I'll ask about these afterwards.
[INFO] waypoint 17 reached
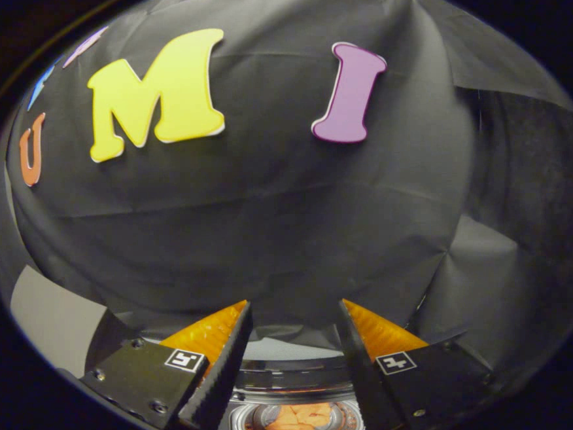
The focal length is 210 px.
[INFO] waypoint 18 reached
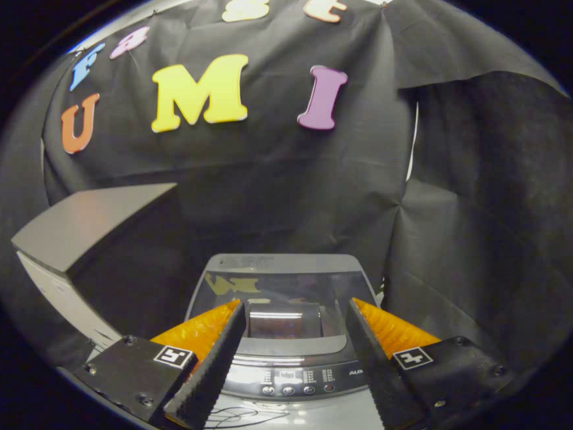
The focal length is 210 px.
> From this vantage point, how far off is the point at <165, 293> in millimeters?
The camera is 313 mm from the point at <165, 293>.
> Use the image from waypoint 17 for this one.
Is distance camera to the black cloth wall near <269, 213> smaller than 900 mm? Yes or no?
yes
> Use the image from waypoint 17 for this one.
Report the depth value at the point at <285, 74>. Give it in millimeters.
Around 312 mm.
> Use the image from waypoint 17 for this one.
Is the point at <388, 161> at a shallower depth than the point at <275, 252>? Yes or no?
yes
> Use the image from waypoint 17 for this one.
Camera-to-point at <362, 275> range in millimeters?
It's about 628 mm away.
